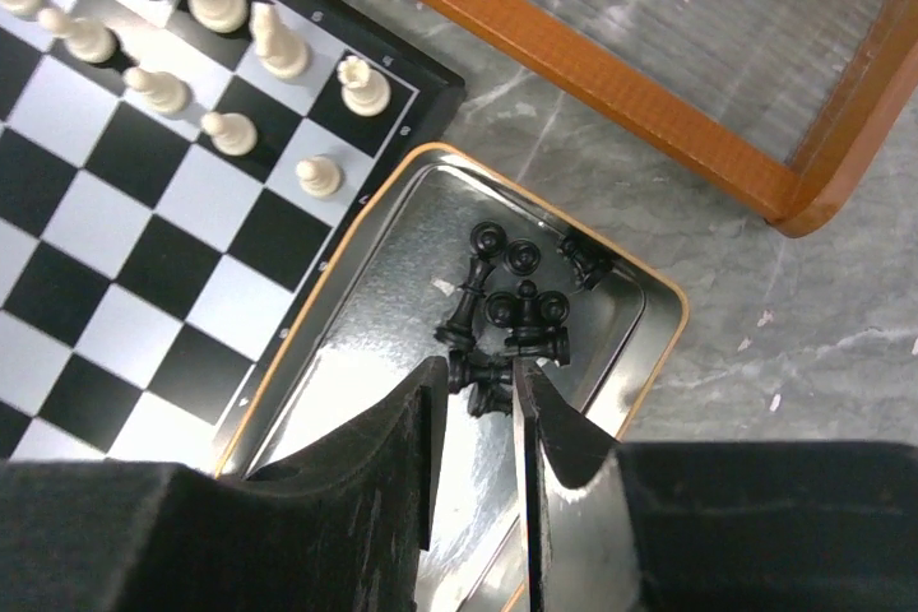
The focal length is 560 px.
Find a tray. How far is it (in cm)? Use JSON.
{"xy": [384, 296], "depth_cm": 24.0}
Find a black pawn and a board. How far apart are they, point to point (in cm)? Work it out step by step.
Black pawn: pixel (455, 337), depth ≈ 22.7 cm
Board: pixel (143, 245), depth ≈ 21.8 cm
Gap in the image plane ≈ 12.9 cm
Depth gap = 22.7 − 21.8 = 0.9 cm
Distance = √(gap in the image plane² + depth gap²) = √(12.9² + 0.9²) = 12.9 cm
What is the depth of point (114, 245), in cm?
21.7
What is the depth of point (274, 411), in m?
0.234
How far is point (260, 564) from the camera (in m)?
0.048
